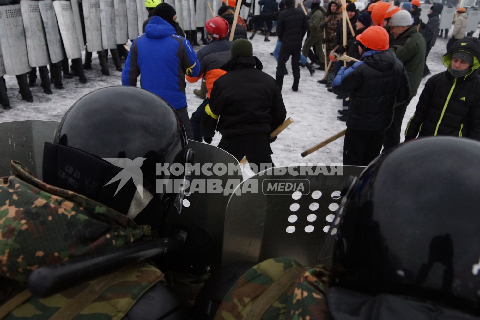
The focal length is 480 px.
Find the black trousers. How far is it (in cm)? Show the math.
Location: (249, 148)
Edges: (219, 141), (271, 153)
Apparent size = sqrt((271 - 219)**2 + (153 - 141)**2) = 53 px
Physical size ~ 35.4 cm
Depth = focal length * physical size / apparent size = 480 * 35.4 / 53 = 320.6 cm
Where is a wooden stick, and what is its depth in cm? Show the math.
Location: (274, 133)
Edges: (240, 163), (292, 118)
Apparent size = sqrt((292 - 240)**2 + (163 - 118)**2) = 69 px
Physical size ~ 46.2 cm
Depth = focal length * physical size / apparent size = 480 * 46.2 / 69 = 321.4 cm
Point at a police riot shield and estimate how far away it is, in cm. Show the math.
Location: (283, 214)
Edges: (223, 247), (363, 169)
Apparent size = sqrt((363 - 223)**2 + (247 - 169)**2) = 160 px
Physical size ~ 60.4 cm
Depth = focal length * physical size / apparent size = 480 * 60.4 / 160 = 181.2 cm
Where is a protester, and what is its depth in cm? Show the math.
Location: (370, 95)
Edges: (359, 164), (381, 27)
Apparent size = sqrt((381 - 359)**2 + (164 - 27)**2) = 139 px
Physical size ~ 108.5 cm
Depth = focal length * physical size / apparent size = 480 * 108.5 / 139 = 374.7 cm
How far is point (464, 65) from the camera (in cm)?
322.2
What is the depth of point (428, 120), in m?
3.56
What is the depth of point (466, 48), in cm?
318.1
